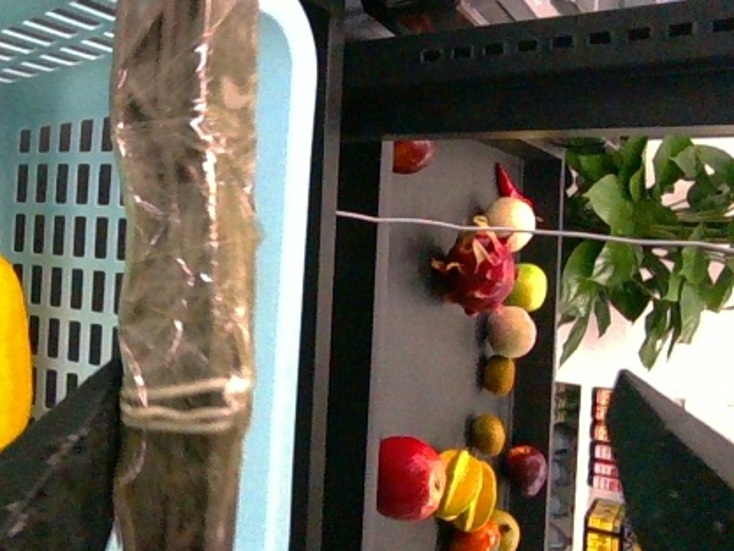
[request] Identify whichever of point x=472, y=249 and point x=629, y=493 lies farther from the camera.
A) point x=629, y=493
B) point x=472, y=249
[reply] B) point x=472, y=249
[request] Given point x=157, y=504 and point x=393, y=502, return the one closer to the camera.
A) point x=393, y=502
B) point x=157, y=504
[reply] B) point x=157, y=504
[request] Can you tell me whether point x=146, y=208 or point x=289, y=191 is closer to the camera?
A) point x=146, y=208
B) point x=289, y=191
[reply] A) point x=146, y=208
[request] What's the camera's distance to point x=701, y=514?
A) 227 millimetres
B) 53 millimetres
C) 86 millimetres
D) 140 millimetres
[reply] C) 86 millimetres
